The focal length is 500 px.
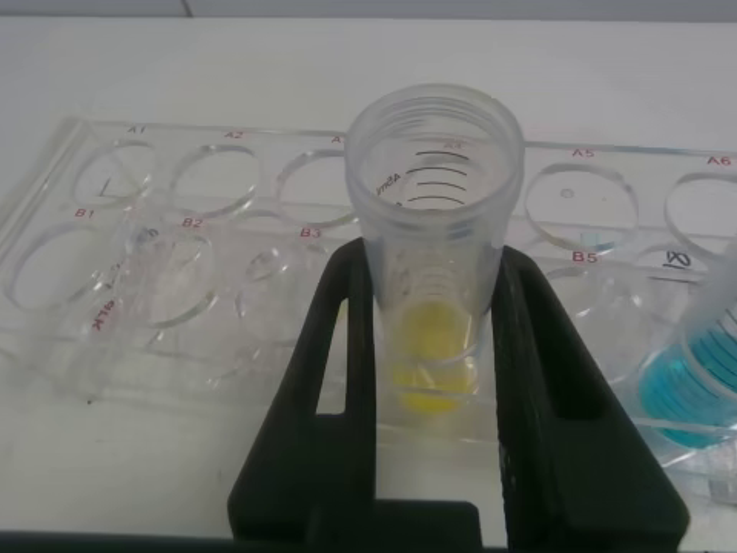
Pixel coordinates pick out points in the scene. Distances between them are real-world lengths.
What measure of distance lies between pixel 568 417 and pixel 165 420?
0.160m

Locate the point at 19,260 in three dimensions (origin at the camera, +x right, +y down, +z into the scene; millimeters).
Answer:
(-168, -8, 246)

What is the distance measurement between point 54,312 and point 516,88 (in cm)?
25.1

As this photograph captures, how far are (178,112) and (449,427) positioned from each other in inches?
9.10

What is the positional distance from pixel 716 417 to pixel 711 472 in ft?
0.152

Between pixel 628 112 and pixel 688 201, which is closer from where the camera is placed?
pixel 688 201

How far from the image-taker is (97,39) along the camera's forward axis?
341 millimetres

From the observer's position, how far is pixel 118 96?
30.6 centimetres

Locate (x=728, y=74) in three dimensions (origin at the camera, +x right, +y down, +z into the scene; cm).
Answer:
(18.7, -10.5, 24.9)

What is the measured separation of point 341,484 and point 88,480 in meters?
0.158

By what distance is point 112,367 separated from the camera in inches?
8.16

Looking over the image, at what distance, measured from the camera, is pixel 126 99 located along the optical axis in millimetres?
303

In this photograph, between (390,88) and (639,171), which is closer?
(639,171)

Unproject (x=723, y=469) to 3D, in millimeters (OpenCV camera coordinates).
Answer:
(118, 64, 158)

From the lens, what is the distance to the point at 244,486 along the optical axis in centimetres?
7.0

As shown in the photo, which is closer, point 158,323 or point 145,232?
point 158,323

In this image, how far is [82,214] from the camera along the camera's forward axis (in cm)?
25.6

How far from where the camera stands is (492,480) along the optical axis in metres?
0.165

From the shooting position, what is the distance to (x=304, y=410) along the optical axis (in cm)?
8.2

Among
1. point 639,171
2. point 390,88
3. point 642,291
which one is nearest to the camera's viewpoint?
point 642,291

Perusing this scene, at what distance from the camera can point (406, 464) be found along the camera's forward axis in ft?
0.564

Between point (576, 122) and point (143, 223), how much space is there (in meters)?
0.220

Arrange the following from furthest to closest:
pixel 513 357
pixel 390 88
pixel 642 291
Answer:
pixel 390 88 > pixel 642 291 > pixel 513 357
